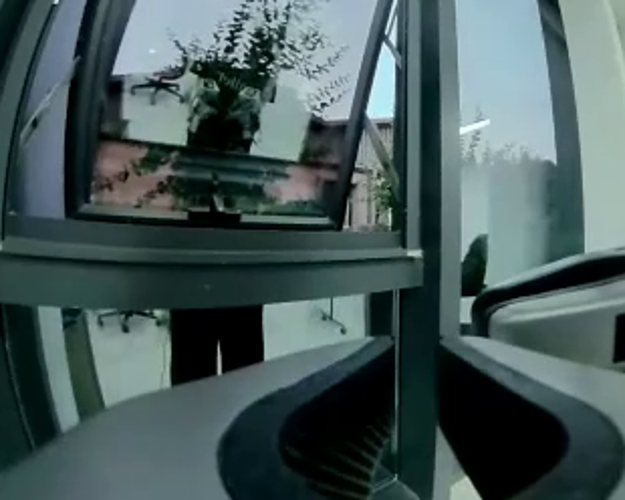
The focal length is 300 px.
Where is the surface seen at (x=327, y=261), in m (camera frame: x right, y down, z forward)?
(0.025, 0.019, 0.522)

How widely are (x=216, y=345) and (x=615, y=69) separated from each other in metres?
1.554

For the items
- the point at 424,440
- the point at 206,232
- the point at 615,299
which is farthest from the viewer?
the point at 424,440

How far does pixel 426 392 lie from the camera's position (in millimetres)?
624

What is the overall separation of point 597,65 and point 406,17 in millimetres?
948

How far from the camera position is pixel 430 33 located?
0.525m

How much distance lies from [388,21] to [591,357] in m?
0.718

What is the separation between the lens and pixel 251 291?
1.592 ft

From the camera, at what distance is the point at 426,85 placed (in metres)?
0.547

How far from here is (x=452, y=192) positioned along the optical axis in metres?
0.557

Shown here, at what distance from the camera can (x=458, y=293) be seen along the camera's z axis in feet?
1.921

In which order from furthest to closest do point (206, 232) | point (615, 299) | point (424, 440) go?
point (424, 440)
point (206, 232)
point (615, 299)

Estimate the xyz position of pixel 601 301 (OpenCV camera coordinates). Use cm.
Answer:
(9.8, 2.4, 7.7)

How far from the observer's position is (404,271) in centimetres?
58.8

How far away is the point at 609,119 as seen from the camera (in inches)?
28.00

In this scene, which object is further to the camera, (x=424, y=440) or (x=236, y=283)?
(x=424, y=440)

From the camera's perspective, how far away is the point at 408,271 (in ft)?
1.941

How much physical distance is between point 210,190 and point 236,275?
5.32 inches

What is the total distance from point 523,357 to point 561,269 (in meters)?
0.077

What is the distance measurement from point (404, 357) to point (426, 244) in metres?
0.272

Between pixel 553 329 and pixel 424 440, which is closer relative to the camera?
pixel 553 329

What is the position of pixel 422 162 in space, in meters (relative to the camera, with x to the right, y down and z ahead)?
(0.219, -0.177, 0.573)

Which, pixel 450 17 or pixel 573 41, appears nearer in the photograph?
pixel 450 17
